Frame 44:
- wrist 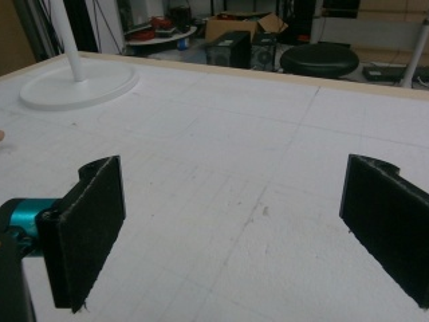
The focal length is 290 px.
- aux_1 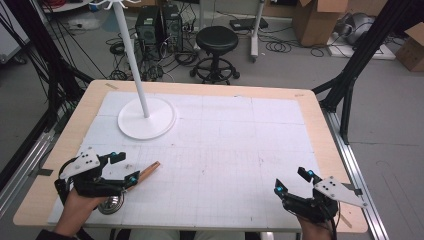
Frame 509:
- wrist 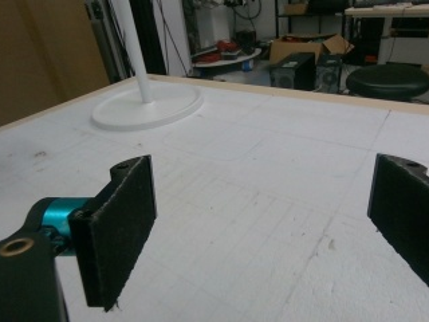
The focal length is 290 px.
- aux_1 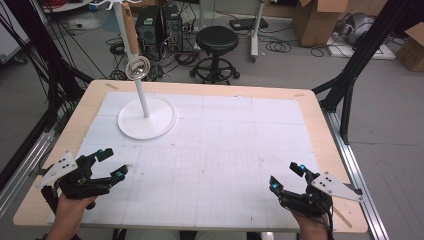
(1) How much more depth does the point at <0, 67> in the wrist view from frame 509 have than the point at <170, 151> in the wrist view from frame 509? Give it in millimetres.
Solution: 1222
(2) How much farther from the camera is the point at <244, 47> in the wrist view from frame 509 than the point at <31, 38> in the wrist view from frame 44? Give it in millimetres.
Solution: 1504
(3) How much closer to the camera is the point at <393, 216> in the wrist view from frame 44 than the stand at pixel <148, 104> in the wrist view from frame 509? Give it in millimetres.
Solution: 482
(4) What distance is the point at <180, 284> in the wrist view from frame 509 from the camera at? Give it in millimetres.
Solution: 227
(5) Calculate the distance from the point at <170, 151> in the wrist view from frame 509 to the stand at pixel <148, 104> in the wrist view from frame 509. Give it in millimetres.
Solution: 191
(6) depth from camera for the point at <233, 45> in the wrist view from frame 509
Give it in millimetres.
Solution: 3344
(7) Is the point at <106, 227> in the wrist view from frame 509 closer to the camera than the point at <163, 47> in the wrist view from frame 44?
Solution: yes
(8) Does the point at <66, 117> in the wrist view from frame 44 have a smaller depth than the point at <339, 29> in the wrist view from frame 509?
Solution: yes
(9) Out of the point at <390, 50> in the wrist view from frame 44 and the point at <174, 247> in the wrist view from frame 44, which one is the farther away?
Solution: point at <390, 50> in the wrist view from frame 44
